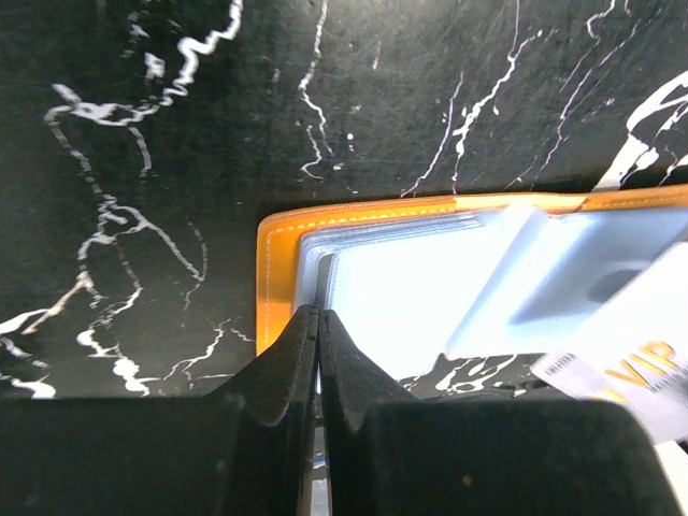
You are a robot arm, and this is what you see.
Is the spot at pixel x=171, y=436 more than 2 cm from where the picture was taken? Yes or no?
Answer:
Yes
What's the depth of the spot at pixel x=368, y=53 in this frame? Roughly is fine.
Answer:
10 cm
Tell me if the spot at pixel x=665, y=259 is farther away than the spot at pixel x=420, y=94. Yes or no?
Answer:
Yes
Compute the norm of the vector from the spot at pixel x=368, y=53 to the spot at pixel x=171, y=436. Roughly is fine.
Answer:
9 cm
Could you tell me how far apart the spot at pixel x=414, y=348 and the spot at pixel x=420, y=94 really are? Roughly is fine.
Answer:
11 cm
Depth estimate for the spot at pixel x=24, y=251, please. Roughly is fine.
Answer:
11 cm
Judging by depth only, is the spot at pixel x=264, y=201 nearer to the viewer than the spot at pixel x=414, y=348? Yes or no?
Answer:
Yes
